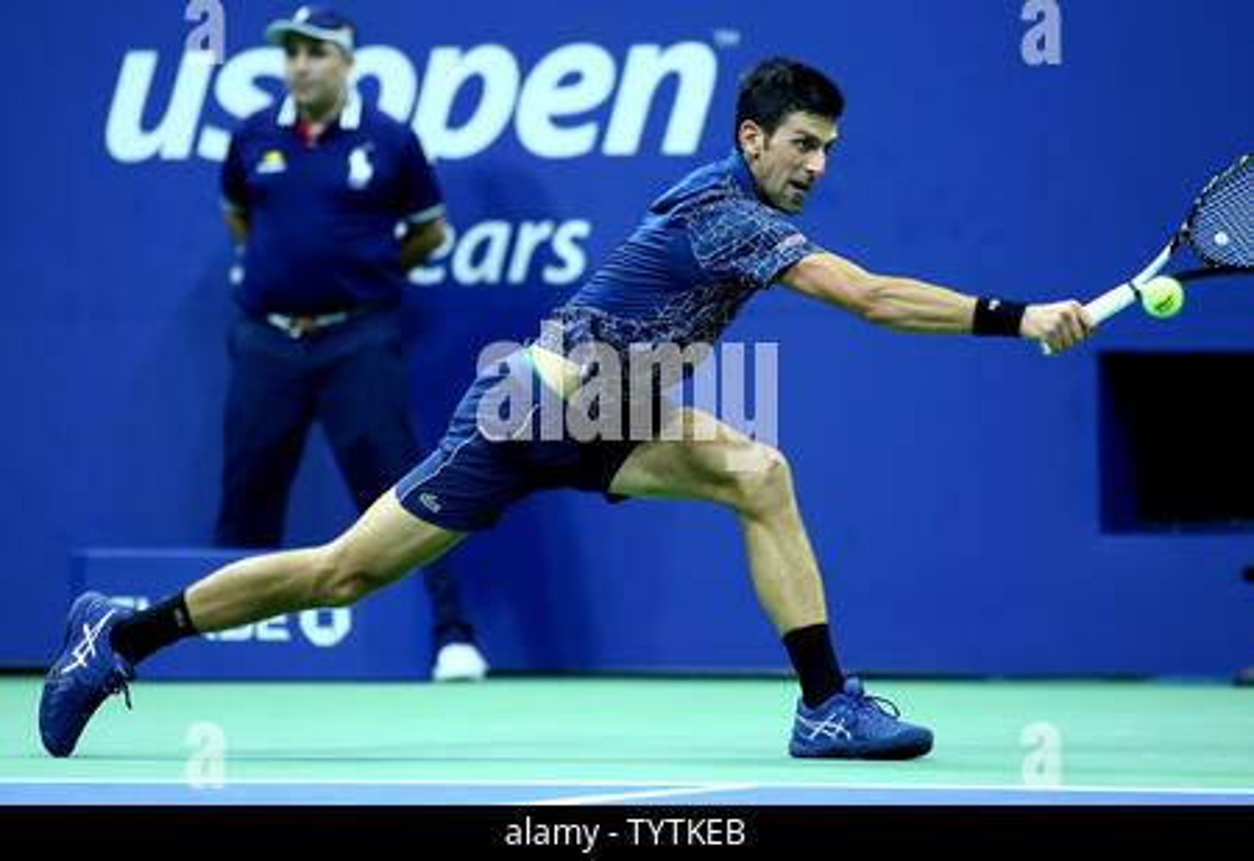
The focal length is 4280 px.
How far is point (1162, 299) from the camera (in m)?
9.570
